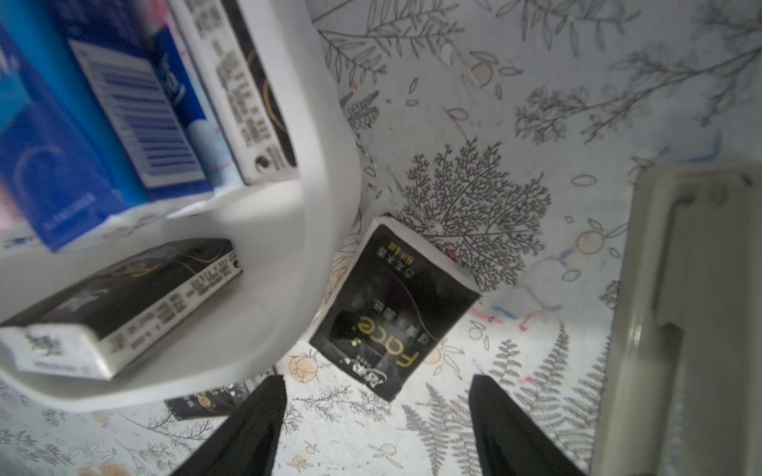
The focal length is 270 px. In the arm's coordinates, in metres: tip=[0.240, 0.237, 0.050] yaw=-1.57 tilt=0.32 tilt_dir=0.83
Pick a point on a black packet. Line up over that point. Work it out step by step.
Black packet: pixel (398, 303)
Where the gripper would land: (387, 363)
Gap right in the picture: about 0.004 m
Gap up in the picture: about 0.026 m
Picture right, in the arm's axes = (cos(yaw), sin(yaw)) = (cos(-1.57), sin(-1.57)) = (0.001, -1.000)
Picture up, in the arm's axes = (-sin(yaw), cos(yaw)) = (1.000, 0.001)
Move = gap right * picture right + gap up * picture up = 0.004 * (0.001, -1.000) + 0.026 * (1.000, 0.001) = (0.026, -0.004) m
New position = tip + move = (0.240, 0.237) + (0.026, -0.004) = (0.266, 0.233) m
Distance to move = sqrt(0.026^2 + (-0.004)^2) = 0.026 m
Lined up already (within 0.02 m)? 0.026 >= 0.02, so no
